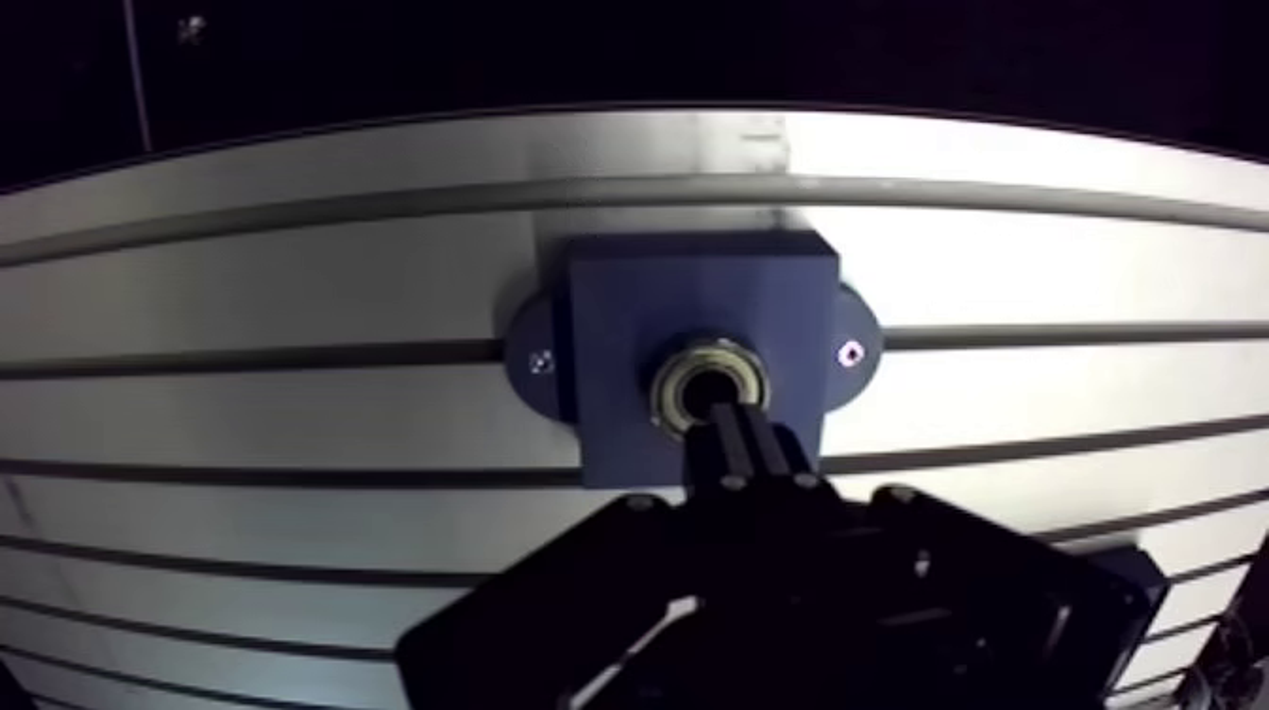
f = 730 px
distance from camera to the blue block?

approx. 19.7 cm

